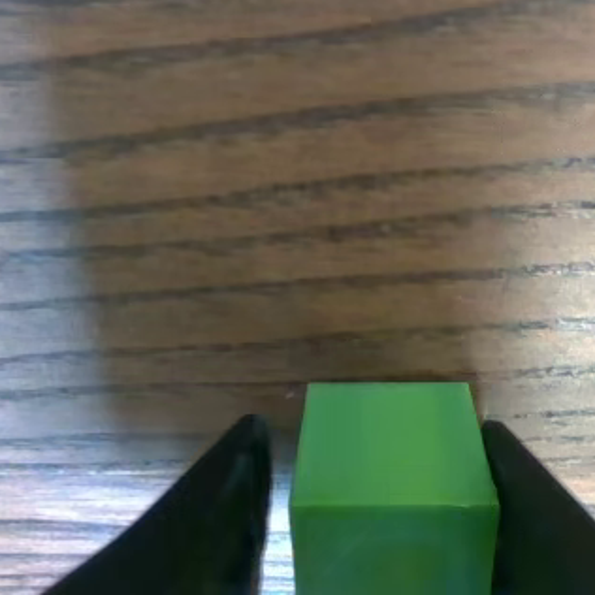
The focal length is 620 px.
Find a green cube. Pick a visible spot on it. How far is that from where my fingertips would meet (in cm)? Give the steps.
Where the fingertips would meet: at (370, 452), depth ~ 9.9 cm
Green cube: at (394, 492), depth ~ 7.8 cm
Ahead = object depth - fingertip depth = 7.8 - 9.9 = -2.1 cm
Right of the fingertips ~ 0.3 cm
Down from the fingertips ~ -0.2 cm
Distance = sqrt(ahead**2 + right**2 + down**2) = sqrt((-2.1)**2 + 0.3**2 + (-0.2)**2) = 2.1 cm
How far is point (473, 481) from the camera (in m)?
0.08
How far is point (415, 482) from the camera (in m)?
0.08
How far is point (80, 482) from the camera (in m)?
0.11
